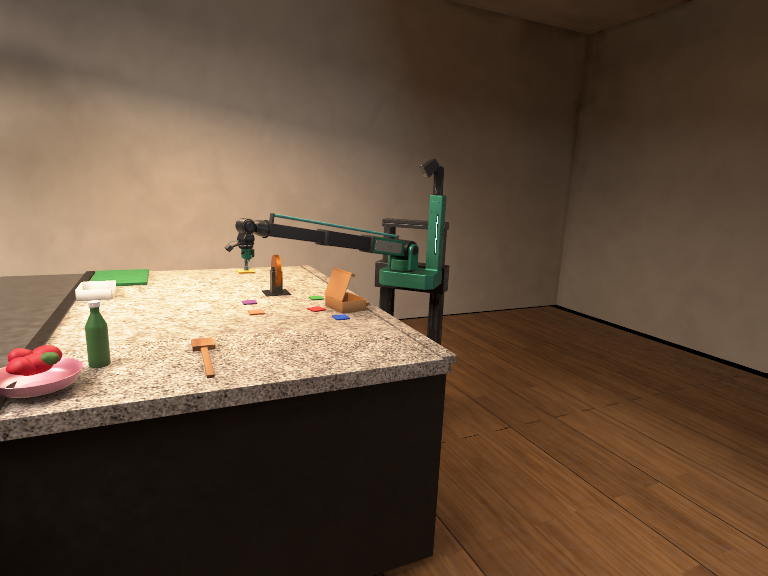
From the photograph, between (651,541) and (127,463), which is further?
(651,541)

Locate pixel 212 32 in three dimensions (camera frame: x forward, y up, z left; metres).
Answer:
(4.147, 2.264, 1.520)

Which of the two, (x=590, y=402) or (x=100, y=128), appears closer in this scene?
(x=590, y=402)

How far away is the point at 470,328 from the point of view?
209.28 inches

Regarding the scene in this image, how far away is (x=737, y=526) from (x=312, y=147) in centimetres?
431.5

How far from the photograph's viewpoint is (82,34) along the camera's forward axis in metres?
3.77

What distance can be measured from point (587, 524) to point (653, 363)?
8.999 feet

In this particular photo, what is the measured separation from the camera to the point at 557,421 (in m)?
3.24

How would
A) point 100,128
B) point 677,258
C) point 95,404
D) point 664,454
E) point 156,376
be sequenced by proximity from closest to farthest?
point 95,404 → point 156,376 → point 664,454 → point 100,128 → point 677,258

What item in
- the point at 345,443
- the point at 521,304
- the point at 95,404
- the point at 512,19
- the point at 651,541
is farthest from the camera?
the point at 521,304

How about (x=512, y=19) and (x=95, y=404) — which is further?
(x=512, y=19)

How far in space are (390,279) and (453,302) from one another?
3.15 m

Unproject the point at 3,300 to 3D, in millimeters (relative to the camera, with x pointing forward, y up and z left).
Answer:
(2294, -61, 1865)

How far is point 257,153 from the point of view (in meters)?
4.52

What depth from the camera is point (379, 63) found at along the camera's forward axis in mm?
4833

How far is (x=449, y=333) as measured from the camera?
5101mm

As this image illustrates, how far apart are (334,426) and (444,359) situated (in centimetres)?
46.9

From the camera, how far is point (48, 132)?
12.502ft

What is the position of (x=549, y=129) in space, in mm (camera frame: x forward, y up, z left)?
(5923, 2006, -2095)

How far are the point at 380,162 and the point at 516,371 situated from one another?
8.516 feet

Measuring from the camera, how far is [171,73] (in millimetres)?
4083

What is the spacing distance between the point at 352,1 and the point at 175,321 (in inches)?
154.86

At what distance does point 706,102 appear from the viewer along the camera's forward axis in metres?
4.66
